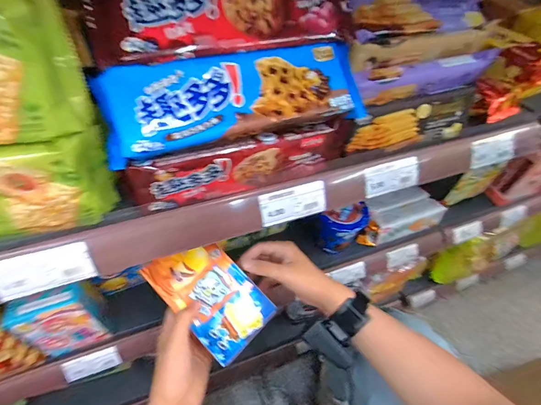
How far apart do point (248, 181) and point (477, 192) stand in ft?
1.96

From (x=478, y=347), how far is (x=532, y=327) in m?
0.40

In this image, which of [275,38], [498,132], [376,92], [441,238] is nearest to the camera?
[275,38]

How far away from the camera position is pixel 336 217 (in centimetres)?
55.0

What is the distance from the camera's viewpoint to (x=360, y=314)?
0.38m

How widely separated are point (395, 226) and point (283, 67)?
0.48m

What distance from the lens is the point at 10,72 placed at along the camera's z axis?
19.0 cm

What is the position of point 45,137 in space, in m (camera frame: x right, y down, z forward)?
(-0.163, -0.047, 0.217)

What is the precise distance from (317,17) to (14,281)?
0.36m

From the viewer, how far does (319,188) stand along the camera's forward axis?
1.131ft

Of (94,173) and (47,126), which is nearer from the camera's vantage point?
(47,126)

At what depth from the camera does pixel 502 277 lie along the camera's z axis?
3.398ft

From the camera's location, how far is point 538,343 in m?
1.10

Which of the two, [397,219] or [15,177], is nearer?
[15,177]

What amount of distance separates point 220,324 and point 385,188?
261 millimetres

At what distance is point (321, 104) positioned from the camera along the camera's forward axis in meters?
0.27

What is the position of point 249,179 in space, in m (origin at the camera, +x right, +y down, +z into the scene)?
(-0.022, -0.024, 0.310)

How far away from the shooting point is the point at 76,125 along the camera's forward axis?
228mm

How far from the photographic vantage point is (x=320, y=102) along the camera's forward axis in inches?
10.61

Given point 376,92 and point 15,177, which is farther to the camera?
point 376,92

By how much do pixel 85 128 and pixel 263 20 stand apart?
0.17m

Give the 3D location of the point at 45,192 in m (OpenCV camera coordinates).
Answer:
(-0.179, -0.008, 0.239)

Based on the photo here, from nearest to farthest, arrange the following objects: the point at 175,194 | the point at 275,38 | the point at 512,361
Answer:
the point at 275,38 < the point at 175,194 < the point at 512,361
